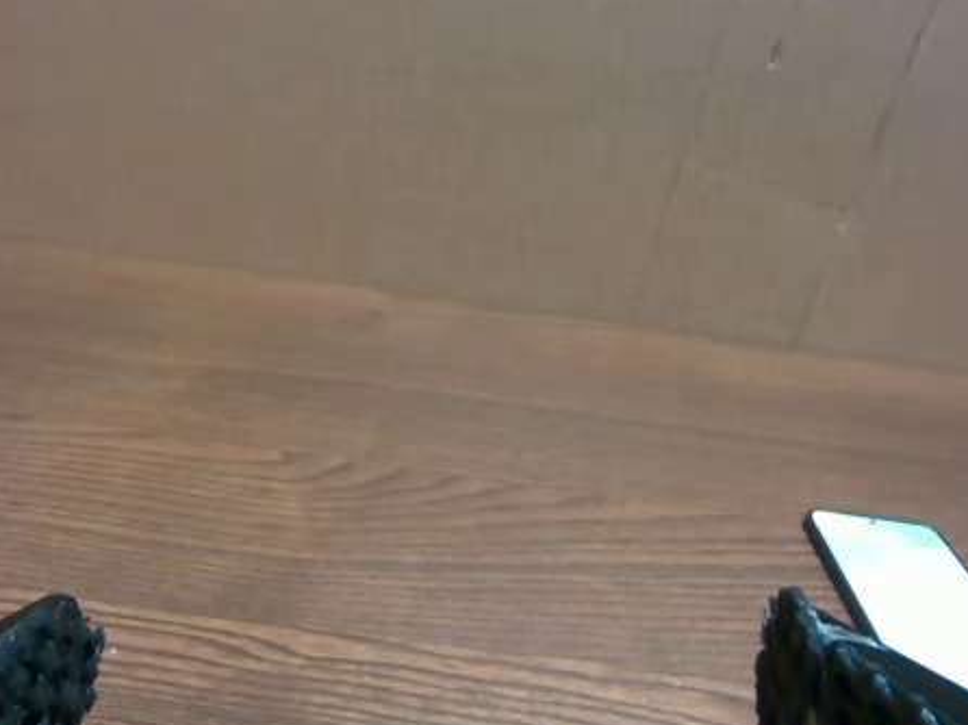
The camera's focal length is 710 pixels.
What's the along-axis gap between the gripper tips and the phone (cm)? 19.3 centimetres
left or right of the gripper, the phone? Right
